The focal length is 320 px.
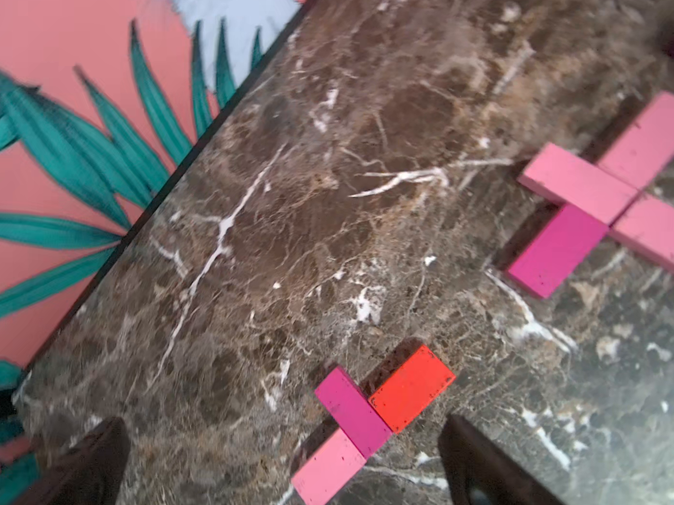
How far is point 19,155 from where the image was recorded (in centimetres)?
24.1

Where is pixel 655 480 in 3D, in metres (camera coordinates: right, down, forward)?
(0.192, 0.132, 0.238)

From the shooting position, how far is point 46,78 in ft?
0.743

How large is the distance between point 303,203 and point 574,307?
220 millimetres

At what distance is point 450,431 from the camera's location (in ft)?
0.325

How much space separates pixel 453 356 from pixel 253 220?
211 mm

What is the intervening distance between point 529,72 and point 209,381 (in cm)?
38.0

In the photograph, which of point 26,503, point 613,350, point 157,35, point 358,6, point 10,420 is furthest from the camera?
point 10,420

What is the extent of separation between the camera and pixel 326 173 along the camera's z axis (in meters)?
0.315

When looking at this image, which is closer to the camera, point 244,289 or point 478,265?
point 478,265

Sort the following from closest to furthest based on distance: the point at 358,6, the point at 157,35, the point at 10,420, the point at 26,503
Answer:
1. the point at 26,503
2. the point at 157,35
3. the point at 358,6
4. the point at 10,420

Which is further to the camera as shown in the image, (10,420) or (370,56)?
(10,420)

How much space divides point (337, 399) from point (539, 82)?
289 millimetres

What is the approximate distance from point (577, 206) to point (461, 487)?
226 millimetres

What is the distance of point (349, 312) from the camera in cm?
29.0

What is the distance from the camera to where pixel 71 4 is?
0.701 feet

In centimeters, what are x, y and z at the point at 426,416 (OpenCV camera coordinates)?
(6.6, 11.9, 26.8)

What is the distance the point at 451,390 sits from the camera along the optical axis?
267 mm

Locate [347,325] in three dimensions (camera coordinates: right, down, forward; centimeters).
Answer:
(0.6, 5.9, 28.9)

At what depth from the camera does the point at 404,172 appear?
0.982 ft

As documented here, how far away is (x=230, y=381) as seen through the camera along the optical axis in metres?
0.300

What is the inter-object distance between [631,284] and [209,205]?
35.2 cm
